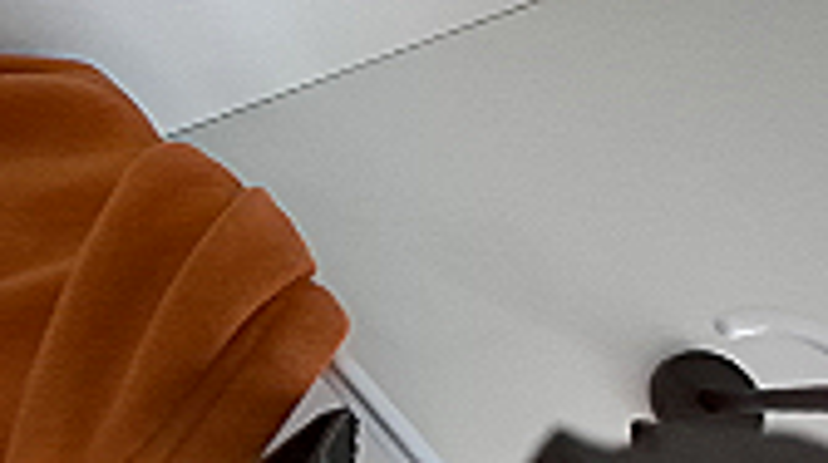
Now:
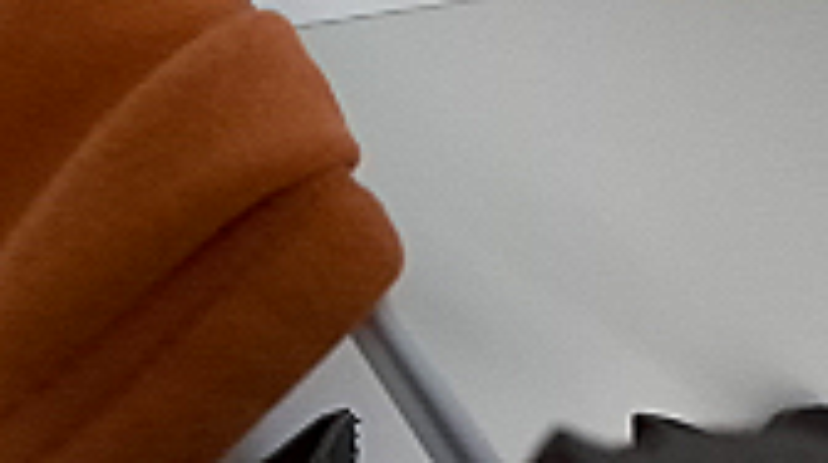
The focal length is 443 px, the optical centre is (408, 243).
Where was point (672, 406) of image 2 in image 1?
[584, 375]
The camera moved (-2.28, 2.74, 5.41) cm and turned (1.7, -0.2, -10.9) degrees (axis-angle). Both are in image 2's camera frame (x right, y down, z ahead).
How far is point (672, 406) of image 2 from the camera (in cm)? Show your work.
Same point in image 1: (584, 375)
Lens distortion: small
Corrected for the turn = (584, 375) rotated by (-1.7, 0.2, 10.9) degrees = (558, 421)
Disparity in x = 558 - 672 = -114 px
Pixels from centre = 558 - 408 = 150 px
Depth = (focal length * move right - pixels from centre * move ahead) / disparity = (443 * (-2.28) - 150 * 5.41) / (-114) = (-1010.04 - 811.5) / (-114) = -1821.54 / (-114) = 16.0 cm
